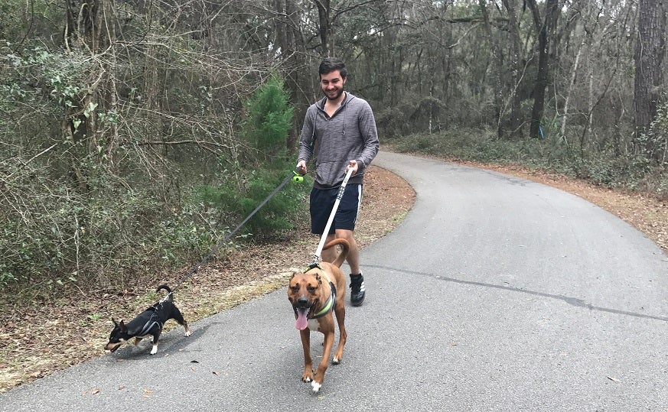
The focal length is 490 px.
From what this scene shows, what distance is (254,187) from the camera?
787cm

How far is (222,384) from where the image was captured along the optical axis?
3412 mm

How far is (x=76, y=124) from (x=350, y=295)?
390 centimetres

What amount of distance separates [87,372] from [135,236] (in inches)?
117

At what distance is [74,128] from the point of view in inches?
260

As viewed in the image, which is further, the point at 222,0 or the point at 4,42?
the point at 222,0

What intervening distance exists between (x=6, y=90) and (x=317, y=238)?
5144 millimetres

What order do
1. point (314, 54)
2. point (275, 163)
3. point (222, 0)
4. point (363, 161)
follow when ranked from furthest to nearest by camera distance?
point (314, 54) > point (222, 0) > point (275, 163) > point (363, 161)

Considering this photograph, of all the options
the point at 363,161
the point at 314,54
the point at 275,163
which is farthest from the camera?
the point at 314,54

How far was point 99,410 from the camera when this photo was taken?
10.1 ft

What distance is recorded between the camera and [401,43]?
2947 centimetres

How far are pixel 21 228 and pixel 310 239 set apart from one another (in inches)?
187

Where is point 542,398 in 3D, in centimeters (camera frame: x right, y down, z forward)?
(138, 127, 323)

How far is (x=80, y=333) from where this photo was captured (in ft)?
14.6

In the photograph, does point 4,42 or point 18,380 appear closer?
point 18,380

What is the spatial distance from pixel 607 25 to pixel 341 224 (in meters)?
22.8

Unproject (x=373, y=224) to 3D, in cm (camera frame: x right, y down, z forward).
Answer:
(82, 38, 1020)

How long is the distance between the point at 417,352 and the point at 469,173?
50.3 ft

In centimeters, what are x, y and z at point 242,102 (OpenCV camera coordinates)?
(-160, -182, 853)

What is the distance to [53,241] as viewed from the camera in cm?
538

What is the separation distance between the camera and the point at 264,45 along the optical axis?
15.8 m

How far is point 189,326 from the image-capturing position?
4520 mm

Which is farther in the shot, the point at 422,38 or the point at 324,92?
the point at 422,38
